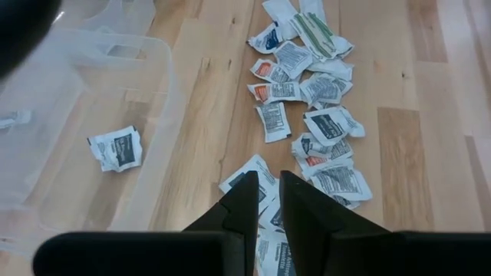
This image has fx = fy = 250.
| the small white packet at (x=116, y=149) offset from gripper (L/R) | 15.3 cm left |
| forward reach from the fingertips to the small white packet at (x=116, y=149) | 15.3 cm |
